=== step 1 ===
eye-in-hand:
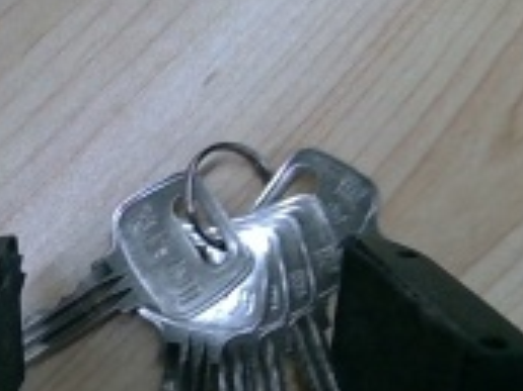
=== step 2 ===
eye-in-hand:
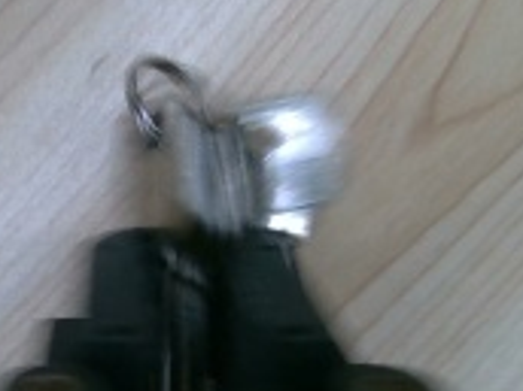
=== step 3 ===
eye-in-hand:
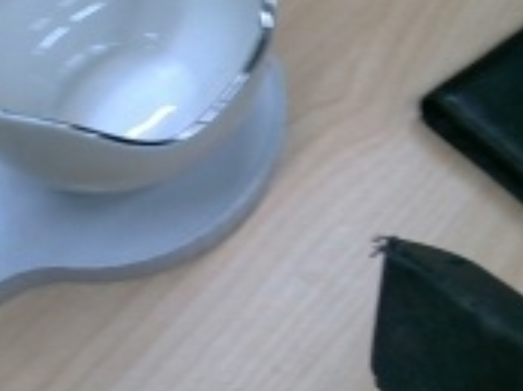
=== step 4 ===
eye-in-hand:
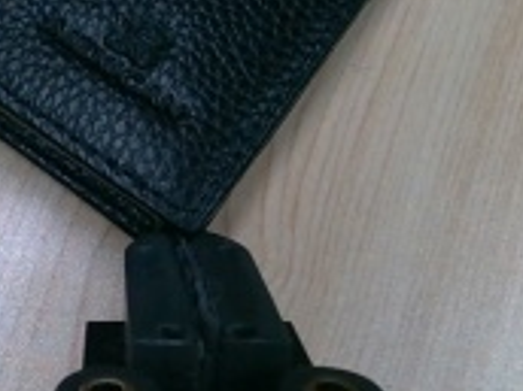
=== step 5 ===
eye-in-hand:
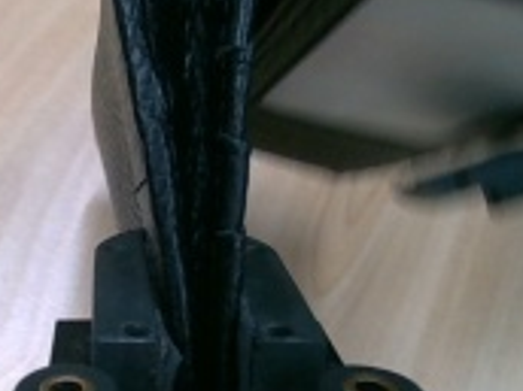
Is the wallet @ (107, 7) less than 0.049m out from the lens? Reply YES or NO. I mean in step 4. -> NO.
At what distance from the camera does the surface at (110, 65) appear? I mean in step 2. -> Approximately 0.113m.
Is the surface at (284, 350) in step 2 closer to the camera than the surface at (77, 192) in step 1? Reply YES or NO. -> YES.
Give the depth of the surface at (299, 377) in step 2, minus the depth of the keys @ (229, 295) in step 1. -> -0.039m.
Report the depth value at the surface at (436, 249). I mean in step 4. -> Approximately 0.131m.
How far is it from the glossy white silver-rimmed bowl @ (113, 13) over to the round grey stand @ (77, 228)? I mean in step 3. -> Approximately 0.109m.
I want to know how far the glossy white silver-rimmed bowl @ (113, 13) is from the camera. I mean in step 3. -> Approximately 0.319m.
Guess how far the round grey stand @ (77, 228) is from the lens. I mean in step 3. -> Approximately 0.283m.
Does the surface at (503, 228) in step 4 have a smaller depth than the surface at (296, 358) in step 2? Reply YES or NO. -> NO.
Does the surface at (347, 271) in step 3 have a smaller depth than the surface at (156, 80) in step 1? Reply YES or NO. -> NO.
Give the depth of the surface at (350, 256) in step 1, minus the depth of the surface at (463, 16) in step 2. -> -0.032m.
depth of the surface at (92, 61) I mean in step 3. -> Approximately 0.319m.
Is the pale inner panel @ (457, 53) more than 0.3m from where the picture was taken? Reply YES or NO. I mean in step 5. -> NO.
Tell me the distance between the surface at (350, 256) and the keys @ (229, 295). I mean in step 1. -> Approximately 0.030m.
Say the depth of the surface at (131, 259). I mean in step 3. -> Approximately 0.277m.
